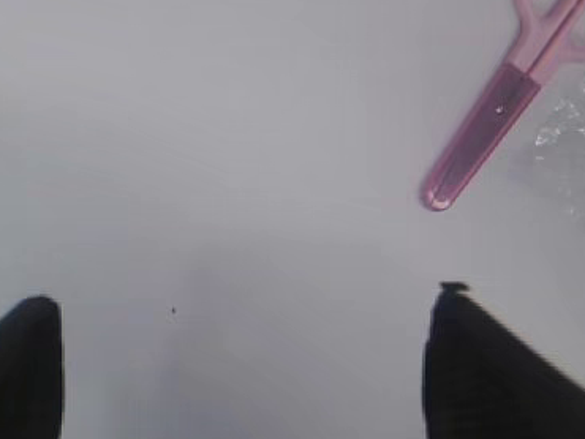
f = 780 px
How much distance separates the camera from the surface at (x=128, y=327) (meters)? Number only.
0.313
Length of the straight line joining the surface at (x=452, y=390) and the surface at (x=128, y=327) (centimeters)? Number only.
22.2
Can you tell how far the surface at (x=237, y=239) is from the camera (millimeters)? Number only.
318
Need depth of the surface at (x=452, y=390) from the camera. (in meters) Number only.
0.110
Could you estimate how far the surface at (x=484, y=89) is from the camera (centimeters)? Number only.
33.2
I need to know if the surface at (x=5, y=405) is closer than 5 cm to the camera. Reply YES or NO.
NO
